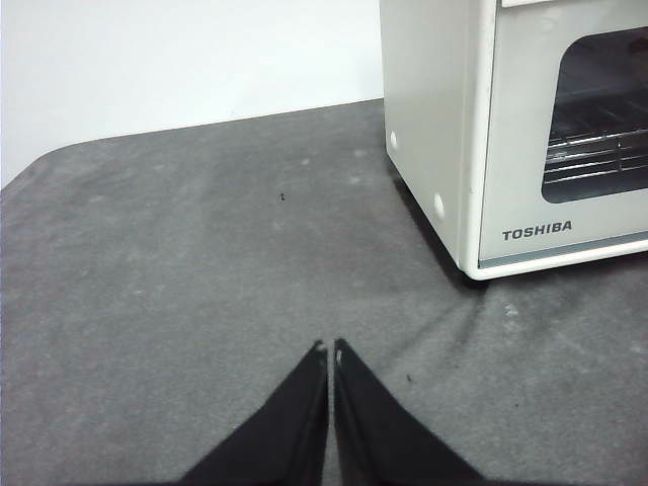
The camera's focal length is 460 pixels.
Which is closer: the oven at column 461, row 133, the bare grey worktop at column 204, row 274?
The oven.

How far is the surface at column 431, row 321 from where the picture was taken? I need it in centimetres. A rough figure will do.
About 29 cm.

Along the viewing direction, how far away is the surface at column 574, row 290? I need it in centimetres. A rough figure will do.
About 30 cm.

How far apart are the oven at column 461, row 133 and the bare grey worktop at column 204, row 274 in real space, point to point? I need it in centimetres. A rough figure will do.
About 23 cm.

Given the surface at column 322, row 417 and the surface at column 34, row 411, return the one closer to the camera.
The surface at column 322, row 417.

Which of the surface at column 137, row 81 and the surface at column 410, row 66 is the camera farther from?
The surface at column 137, row 81.

